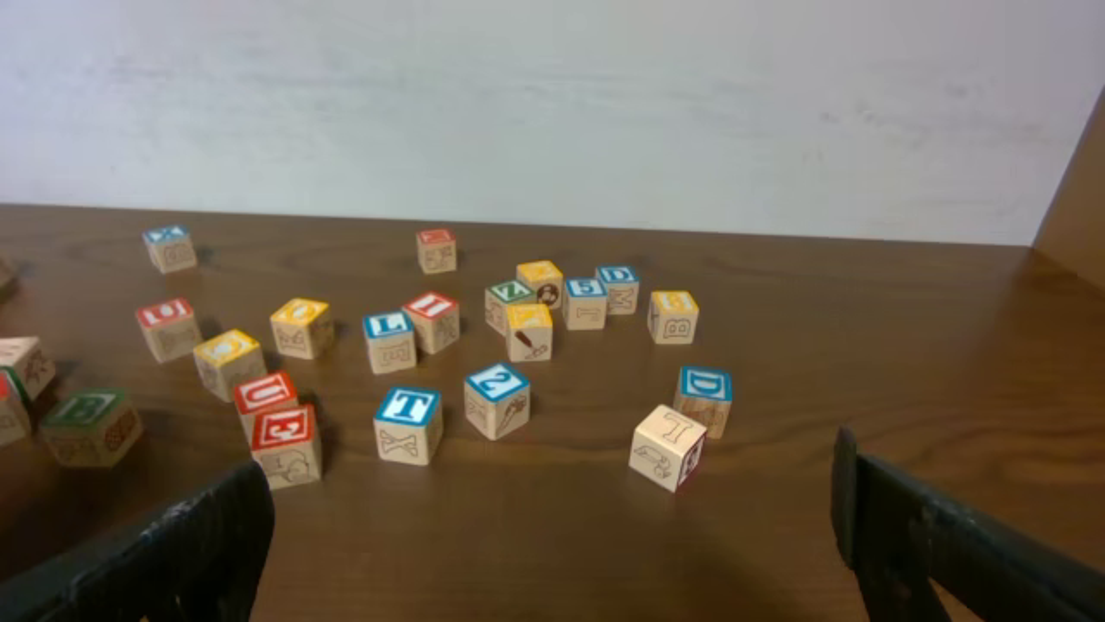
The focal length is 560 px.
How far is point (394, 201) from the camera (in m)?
0.609
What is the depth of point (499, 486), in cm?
31.0
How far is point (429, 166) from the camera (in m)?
0.591
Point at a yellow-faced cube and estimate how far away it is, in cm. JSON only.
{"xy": [674, 308], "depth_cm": 42.4}
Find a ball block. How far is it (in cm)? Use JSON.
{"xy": [408, 425], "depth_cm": 30.3}
